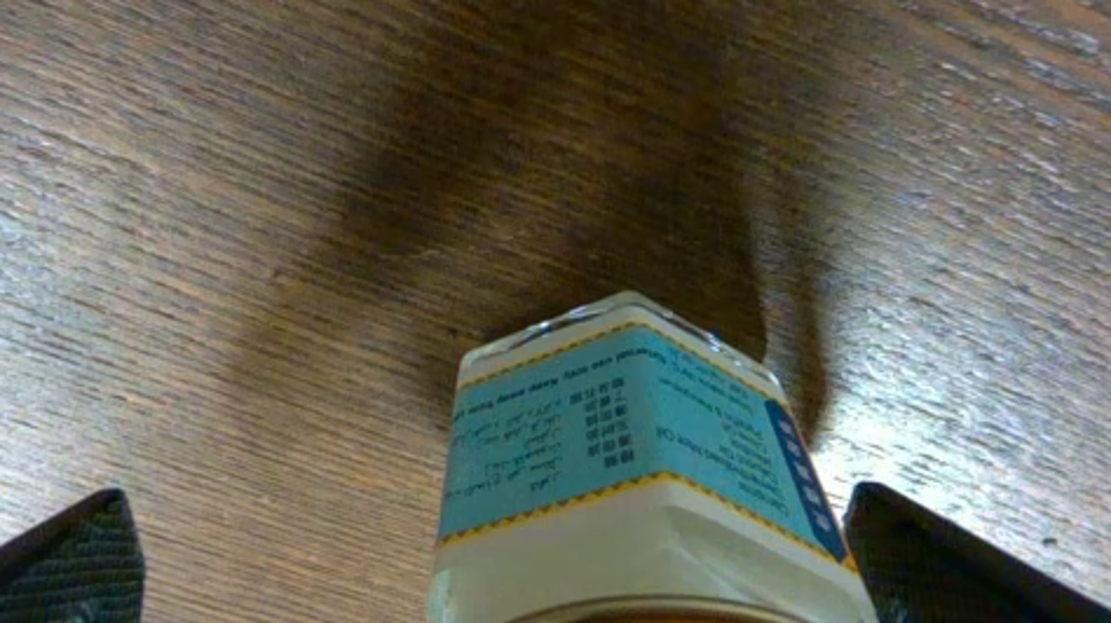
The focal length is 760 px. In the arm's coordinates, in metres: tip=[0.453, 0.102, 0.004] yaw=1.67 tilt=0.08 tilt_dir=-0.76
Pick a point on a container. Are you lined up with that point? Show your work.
Container: at (643, 560)
Where the gripper would land: (496, 453)
Error right in the image ≈ 0.014 m
Error up in the image ≈ 0.027 m (as if seen from straight overhead; perspective puts the point's pixel below the landing spot)
Image right, in the arm's axes = (cos(yaw), sin(yaw)) = (cos(1.67), sin(1.67)) = (-0.099, 0.995)
Image up, in the arm's axes = (-sin(yaw), cos(yaw)) = (-0.995, -0.099)
Move = error right × image right + error up × image up = 0.014 × (-0.099, 0.995) + 0.027 × (-0.995, -0.099) = (-0.028, 0.011) m
Goal = tip + move = (0.453, 0.102) + (-0.028, 0.011) = (0.425, 0.113) m
Distance to move = √((-0.028)² + 0.011²) = 0.030 m
Lined up (within 0.02 m)? 0.030 ≥ 0.02, so no
